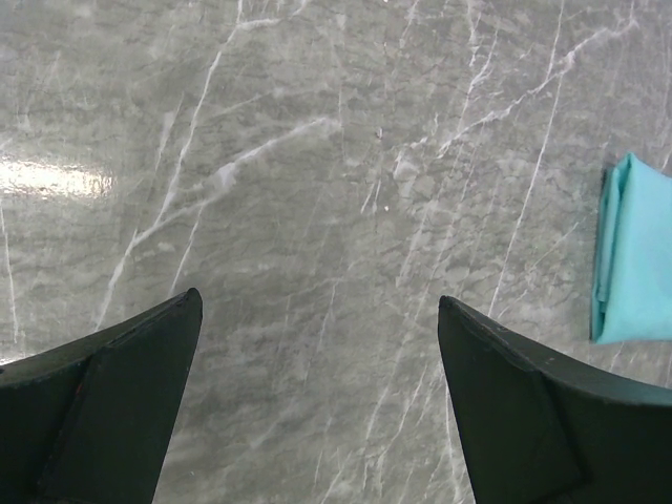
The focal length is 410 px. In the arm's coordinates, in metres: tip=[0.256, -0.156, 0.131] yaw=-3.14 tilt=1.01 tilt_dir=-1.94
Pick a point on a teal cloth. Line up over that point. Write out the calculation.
Teal cloth: at (633, 259)
Where the gripper would land: (227, 287)
Offset right in the picture ≈ 0.430 m
Offset up in the picture ≈ 0.025 m
Picture right, in the arm's axes = (cos(yaw), sin(yaw)) = (cos(-3.14), sin(-3.14)) = (-1.000, -0.002)
Picture up, in the arm's axes = (-sin(yaw), cos(yaw)) = (0.002, -1.000)
Move = offset right × picture right + offset up × picture up = 0.430 × (-1.000, -0.002) + 0.025 × (0.002, -1.000) = (-0.430, -0.026) m
New position = tip + move = (0.256, -0.156) + (-0.430, -0.026) = (-0.174, -0.182) m
Distance to move = √((-0.430)² + (-0.026)²) = 0.431 m
Lined up before the move (within 0.02 m)? 0.431 ≥ 0.02, so no
